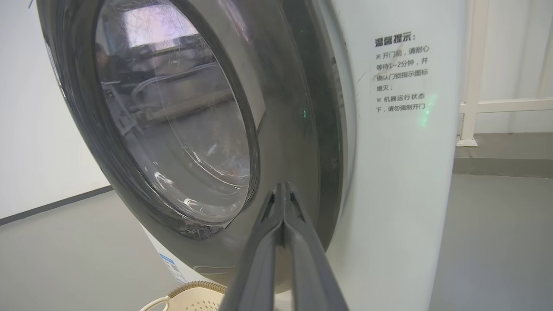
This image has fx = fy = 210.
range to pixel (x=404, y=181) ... 5 in
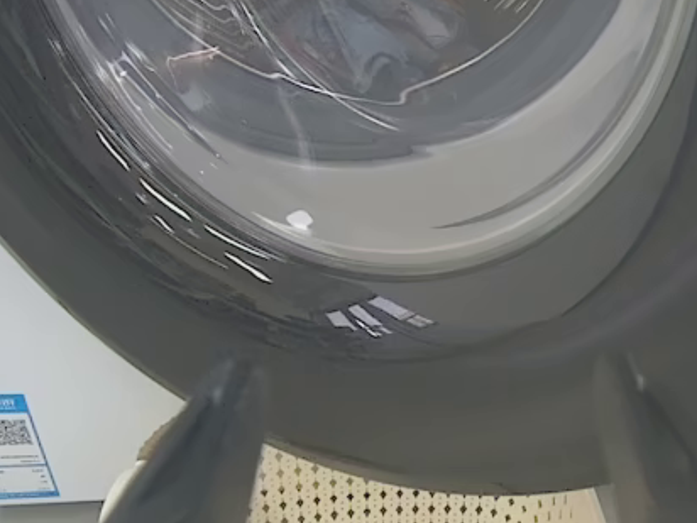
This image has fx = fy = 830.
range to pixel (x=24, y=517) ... 25 in
